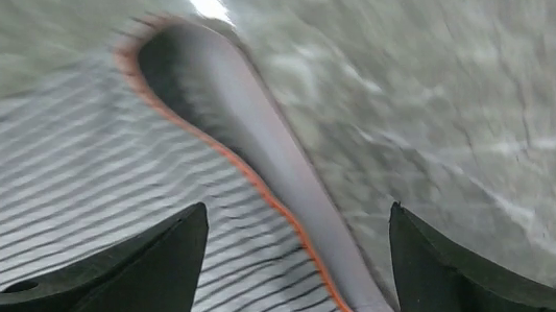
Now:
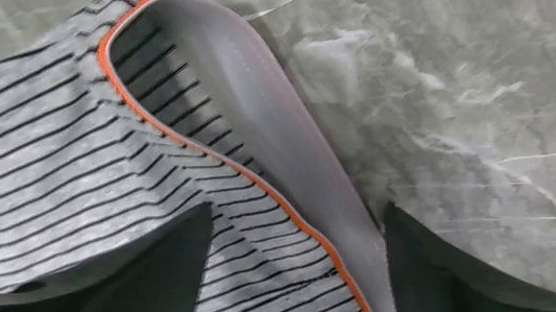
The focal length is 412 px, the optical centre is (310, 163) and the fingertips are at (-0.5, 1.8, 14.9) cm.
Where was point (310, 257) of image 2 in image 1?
[282, 234]
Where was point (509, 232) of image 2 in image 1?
[452, 218]
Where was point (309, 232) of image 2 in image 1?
[282, 212]
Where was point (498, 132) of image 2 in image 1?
[429, 128]
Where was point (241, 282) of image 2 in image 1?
[226, 257]
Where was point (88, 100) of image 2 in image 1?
[118, 96]
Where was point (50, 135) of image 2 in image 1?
[85, 124]
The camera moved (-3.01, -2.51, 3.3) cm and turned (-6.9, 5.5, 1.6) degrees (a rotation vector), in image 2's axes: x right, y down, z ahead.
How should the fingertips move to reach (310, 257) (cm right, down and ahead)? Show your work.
Match in image 1: (282, 234)
Lens distortion: small
Corrected for the turn = (282, 234) rotated by (6.9, -5.5, -1.6) degrees = (244, 185)
Disparity in y = 185 - 257 = -72 px
Pixels from centre = 185 - 163 = 22 px
Depth = (focal length · move down - pixels from centre · move ahead) / disparity = (412 · (-2.51) - 22 · 3.3) / (-72) = (-1034.12 - 72.6) / (-72) = -1106.72 / (-72) = 15.4 cm
Right of the camera = (x - centre x) · depth / focal length = (310 - 310) · 15.4 / 412 = 0.0 cm
Down from the camera = (y - centre y) · depth / focal length = (257 - 163) · 15.4 / 412 = 3.5 cm
From the fingertips = (right, down, depth) - fingertips = (0.0, 3.5, 15.4) - (-0.5, 1.8, 14.9) = (0.5, 1.7, 0.5) cm
Is that point where the fingertips would close? maybe
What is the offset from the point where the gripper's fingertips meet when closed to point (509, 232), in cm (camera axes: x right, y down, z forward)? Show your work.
Match in image 1: (452, 218)
Lens distortion: small
Corrected for the turn = (452, 218) rotated by (6.9, -5.5, -1.6) degrees = (409, 164)
Disparity in x = 409 - 509 = -100 px
Pixels from centre = 409 - 310 = 99 px
Depth = (focal length · move right - pixels from centre · move ahead) / disparity = (412 · (-3.01) - 99 · 3.3) / (-100) = (-1240.12 - 326.7) / (-100) = -1566.82 / (-100) = 15.7 cm
Right of the camera = (x - centre x) · depth / focal length = (509 - 310) · 15.7 / 412 = 7.6 cm
Down from the camera = (y - centre y) · depth / focal length = (232 - 163) · 15.7 / 412 = 2.6 cm
From the fingertips = (right, down, depth) - fingertips = (7.6, 2.6, 15.7) - (-0.5, 1.8, 14.9) = (8.1, 0.8, 0.8) cm
Is that point where the fingertips would close? no
